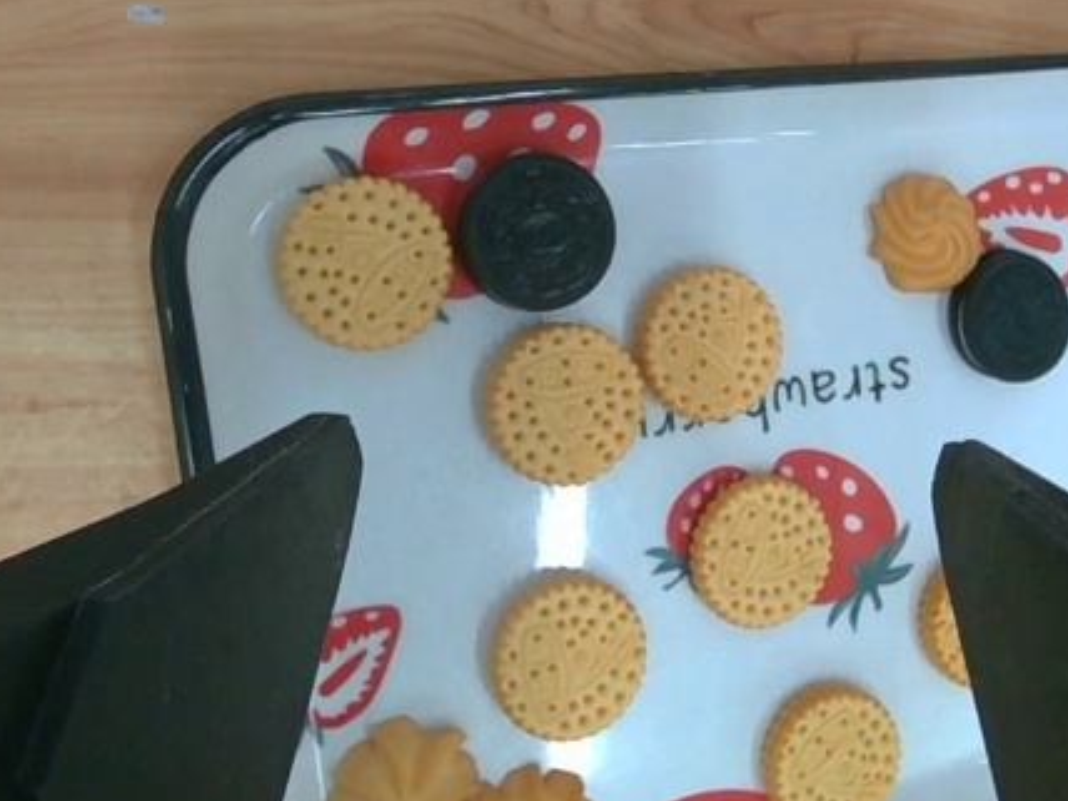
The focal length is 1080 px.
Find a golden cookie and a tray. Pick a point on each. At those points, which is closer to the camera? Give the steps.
Golden cookie: at (365, 240), depth ≈ 29.6 cm
Tray: at (747, 155), depth ≈ 34.9 cm
Compare the depths: 29.6 < 34.9
Answer: golden cookie
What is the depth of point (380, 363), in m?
0.31
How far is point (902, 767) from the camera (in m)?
0.37
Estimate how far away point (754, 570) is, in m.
0.34
